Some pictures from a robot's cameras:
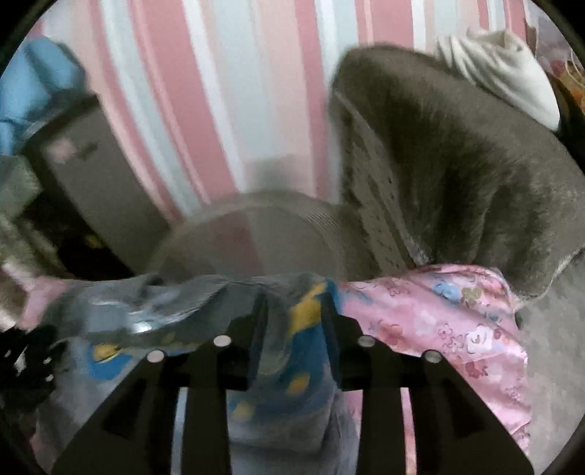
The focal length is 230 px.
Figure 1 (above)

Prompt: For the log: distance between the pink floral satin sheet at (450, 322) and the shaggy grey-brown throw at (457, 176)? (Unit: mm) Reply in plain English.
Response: Estimated: 139 mm.

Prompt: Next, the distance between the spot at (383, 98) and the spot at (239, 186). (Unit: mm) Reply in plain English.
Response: I'd say 525 mm.

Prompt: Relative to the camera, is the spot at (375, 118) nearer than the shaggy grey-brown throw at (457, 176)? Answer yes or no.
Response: no

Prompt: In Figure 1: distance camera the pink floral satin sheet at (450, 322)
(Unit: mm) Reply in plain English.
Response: Around 167 mm.

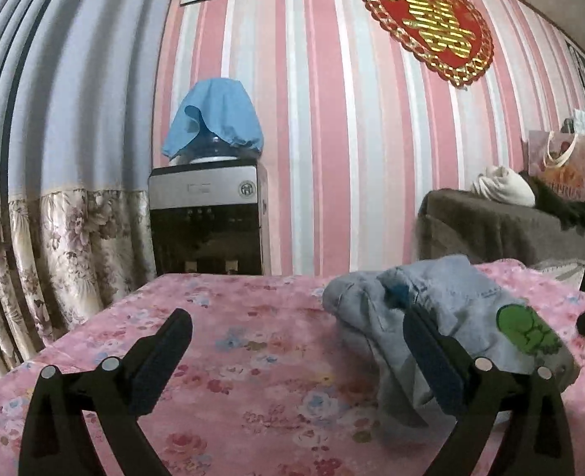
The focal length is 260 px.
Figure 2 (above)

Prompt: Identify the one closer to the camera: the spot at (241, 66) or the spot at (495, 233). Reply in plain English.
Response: It looks like the spot at (495, 233) is nearer.

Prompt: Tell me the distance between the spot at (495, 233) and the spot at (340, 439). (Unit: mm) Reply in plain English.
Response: I'd say 699 mm.

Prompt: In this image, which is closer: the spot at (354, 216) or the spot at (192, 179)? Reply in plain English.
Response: The spot at (192, 179), I think.

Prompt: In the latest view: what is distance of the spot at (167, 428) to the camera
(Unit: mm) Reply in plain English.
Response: Maybe 162 mm.

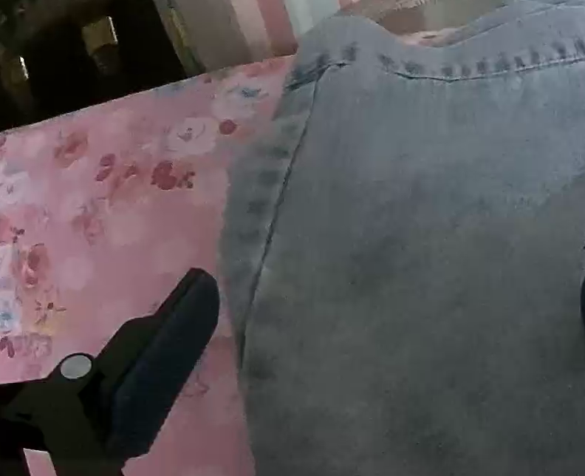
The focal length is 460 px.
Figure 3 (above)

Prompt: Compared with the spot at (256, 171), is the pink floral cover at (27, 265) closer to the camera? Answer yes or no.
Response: no

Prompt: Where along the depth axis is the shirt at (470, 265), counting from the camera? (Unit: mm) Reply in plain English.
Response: Approximately 134 mm.

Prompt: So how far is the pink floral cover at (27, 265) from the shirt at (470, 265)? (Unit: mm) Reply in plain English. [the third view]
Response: It comes to 254 mm.

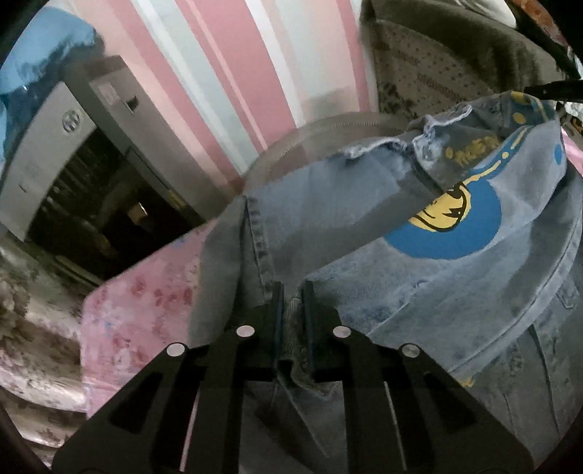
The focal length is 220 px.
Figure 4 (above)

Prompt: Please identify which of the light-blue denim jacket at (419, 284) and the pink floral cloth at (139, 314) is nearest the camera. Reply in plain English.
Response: Going with the light-blue denim jacket.

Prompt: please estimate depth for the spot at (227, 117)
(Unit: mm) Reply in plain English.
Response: About 569 mm.

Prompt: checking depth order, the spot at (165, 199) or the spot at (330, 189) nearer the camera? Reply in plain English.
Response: The spot at (330, 189) is closest.

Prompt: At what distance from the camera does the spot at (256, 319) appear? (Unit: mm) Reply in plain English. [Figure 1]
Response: Estimated at 97 mm.

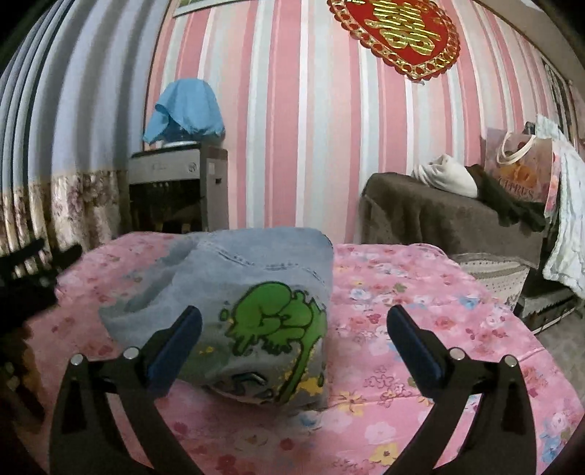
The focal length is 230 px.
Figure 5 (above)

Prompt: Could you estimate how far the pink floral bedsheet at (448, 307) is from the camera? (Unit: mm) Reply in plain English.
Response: That's 278 mm.

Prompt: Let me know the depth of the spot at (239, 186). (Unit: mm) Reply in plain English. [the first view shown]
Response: 678 mm or so.

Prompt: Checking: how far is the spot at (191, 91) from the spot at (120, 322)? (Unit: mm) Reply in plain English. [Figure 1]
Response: Around 525 mm, point to point.

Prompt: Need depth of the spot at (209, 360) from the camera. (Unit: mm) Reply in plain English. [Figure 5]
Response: It's roughly 142 mm from the lens.

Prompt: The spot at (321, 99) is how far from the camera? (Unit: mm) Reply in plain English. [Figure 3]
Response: I'd estimate 187 mm.

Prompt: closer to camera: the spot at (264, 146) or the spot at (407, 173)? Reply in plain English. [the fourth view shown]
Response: It's the spot at (407, 173).

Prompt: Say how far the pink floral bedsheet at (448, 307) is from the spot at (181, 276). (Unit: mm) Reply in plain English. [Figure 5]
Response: Around 370 mm.

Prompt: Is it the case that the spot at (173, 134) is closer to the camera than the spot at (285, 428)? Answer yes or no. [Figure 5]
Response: no

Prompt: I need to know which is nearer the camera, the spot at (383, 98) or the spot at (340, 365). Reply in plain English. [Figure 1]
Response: Looks like the spot at (340, 365).

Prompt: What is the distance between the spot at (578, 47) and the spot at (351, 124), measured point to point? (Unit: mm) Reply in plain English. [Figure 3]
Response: The distance is about 126 mm.

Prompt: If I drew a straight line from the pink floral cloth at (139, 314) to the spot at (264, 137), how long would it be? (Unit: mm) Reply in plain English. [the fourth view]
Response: Roughly 612 mm.

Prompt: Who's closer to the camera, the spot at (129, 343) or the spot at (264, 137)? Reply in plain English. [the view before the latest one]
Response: The spot at (129, 343), it seems.

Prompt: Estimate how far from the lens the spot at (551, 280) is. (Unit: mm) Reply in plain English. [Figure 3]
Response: Roughly 124 mm from the viewpoint.

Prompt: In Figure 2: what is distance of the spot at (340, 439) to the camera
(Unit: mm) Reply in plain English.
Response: 161 mm.

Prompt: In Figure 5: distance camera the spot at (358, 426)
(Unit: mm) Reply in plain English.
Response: 130 mm.

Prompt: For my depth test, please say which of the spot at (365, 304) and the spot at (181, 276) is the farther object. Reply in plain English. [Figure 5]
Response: The more distant is the spot at (365, 304).

